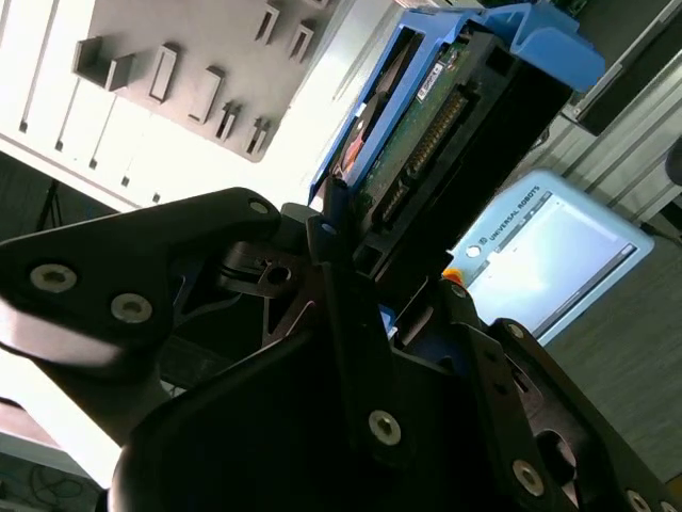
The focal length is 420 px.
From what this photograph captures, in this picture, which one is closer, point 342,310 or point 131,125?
point 342,310

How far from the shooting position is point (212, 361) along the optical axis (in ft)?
4.162

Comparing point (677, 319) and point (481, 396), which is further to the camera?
point (677, 319)

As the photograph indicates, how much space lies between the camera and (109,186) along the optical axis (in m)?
0.511

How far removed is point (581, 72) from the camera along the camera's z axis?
0.312 feet

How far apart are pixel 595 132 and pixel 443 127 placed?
257 millimetres

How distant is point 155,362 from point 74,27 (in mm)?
491

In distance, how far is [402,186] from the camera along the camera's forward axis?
11.9cm

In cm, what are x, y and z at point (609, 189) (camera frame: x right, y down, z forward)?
(33.1, -7.9, 51.4)

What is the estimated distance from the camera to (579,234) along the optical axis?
510 mm

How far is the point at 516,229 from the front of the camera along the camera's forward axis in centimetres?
50.0

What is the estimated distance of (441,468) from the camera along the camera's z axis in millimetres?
72

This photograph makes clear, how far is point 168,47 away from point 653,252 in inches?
68.71

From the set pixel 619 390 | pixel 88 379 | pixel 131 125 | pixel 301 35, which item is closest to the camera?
pixel 88 379

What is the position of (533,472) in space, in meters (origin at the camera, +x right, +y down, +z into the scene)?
(0.034, 0.038, 0.073)

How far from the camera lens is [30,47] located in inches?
17.00

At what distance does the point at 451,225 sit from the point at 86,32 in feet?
1.548

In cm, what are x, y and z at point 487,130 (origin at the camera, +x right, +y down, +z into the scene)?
(3.8, -3.2, 10.9)

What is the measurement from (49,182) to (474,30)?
161.0cm

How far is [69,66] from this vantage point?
0.441 meters

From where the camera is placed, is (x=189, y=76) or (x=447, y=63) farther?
(x=189, y=76)

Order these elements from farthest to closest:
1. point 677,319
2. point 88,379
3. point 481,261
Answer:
point 677,319 → point 481,261 → point 88,379

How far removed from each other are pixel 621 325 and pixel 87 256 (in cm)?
207.7
